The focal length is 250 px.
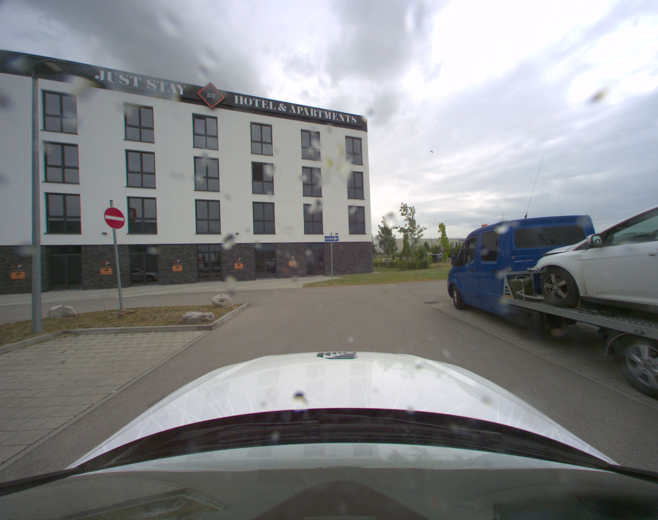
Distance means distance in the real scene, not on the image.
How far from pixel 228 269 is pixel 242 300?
402 inches

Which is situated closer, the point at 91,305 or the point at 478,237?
the point at 478,237

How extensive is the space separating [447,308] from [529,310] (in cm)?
314

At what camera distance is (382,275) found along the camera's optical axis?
17.9 meters

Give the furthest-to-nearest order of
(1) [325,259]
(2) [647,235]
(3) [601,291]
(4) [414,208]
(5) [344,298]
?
(4) [414,208], (1) [325,259], (5) [344,298], (3) [601,291], (2) [647,235]

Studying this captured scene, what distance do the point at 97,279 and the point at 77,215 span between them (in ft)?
14.4

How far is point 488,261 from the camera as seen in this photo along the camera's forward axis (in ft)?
18.1

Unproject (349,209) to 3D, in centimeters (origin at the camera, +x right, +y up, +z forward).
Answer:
(152, 447, 2277)

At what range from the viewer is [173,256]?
57.6 feet

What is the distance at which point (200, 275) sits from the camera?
18492mm

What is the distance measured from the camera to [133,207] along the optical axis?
17144 millimetres

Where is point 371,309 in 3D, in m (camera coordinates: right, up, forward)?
(1.13, -1.50, 7.33)

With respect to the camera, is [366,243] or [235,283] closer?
[235,283]

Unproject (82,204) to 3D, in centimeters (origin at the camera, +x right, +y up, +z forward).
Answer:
(-1622, 348, 1589)

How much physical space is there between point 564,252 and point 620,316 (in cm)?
107

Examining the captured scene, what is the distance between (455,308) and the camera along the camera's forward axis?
23.6 ft

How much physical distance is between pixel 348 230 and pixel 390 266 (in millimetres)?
11605

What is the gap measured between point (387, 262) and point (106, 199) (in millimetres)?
30099

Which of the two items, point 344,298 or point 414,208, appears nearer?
point 344,298

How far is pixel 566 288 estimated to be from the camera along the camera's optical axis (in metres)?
3.69

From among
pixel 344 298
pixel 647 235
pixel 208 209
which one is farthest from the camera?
pixel 208 209

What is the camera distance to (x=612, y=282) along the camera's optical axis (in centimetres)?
305

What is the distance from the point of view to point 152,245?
56.5ft
